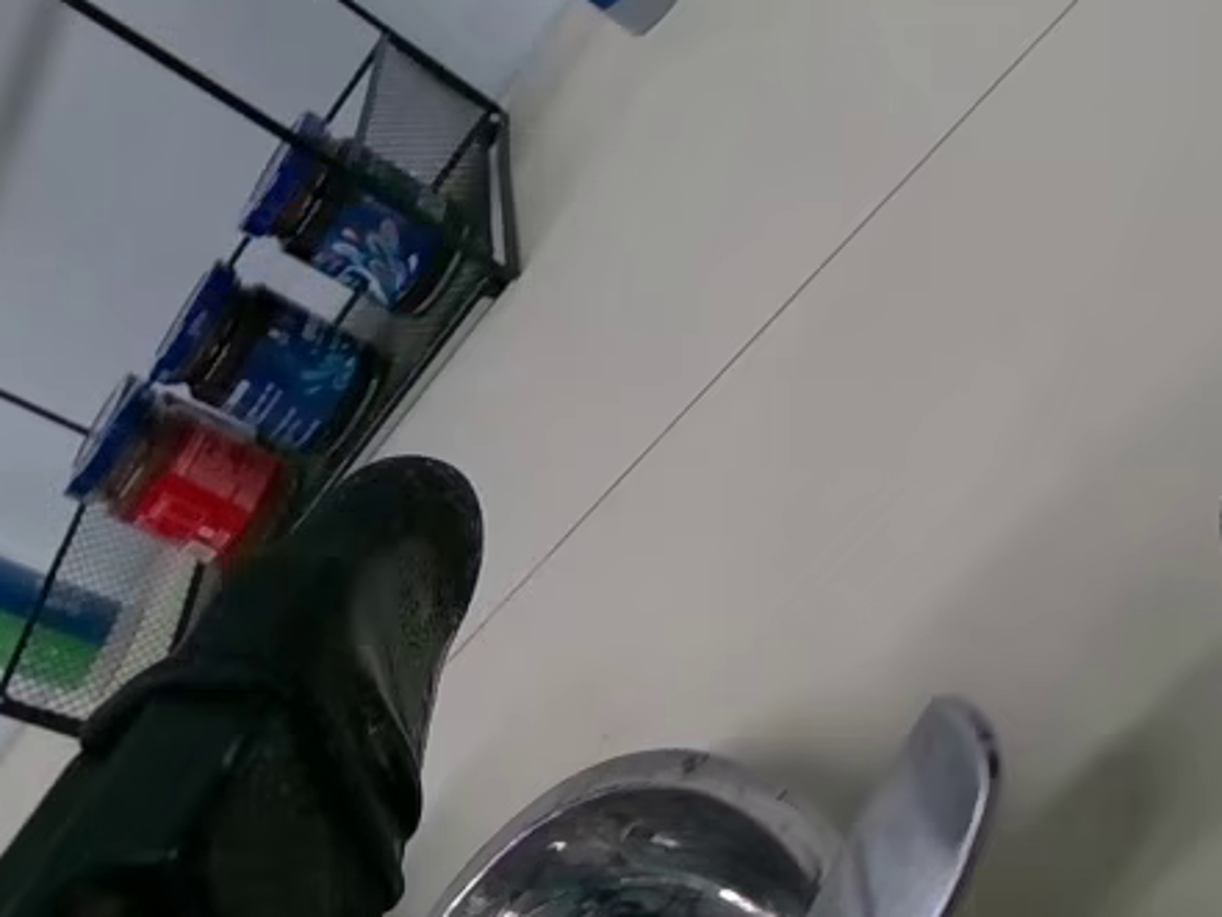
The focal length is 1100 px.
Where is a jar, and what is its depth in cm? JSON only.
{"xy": [264, 361], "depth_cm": 45.0}
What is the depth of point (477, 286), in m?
0.427
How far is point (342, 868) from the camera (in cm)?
7.1
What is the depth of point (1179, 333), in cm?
16.1
